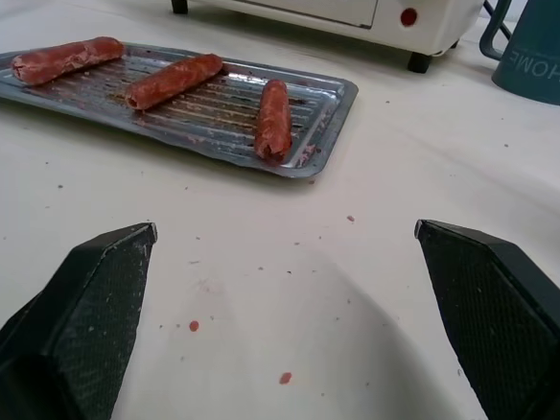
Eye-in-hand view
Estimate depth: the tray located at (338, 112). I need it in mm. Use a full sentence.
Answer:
From the viewpoint of this photo, the tray located at (338, 112) is 240 millimetres away.
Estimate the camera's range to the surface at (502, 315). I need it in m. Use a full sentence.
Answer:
In this image, the depth of the surface at (502, 315) is roughly 0.068 metres.
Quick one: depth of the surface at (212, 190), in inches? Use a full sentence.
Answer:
The z-distance from the camera to the surface at (212, 190) is 7.0 inches.
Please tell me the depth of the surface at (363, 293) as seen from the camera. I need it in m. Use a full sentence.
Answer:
Measured from the camera, the surface at (363, 293) is 0.135 metres away.
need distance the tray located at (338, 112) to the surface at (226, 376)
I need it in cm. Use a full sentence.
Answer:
The tray located at (338, 112) and the surface at (226, 376) are 18.1 centimetres apart.
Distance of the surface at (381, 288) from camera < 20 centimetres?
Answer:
yes
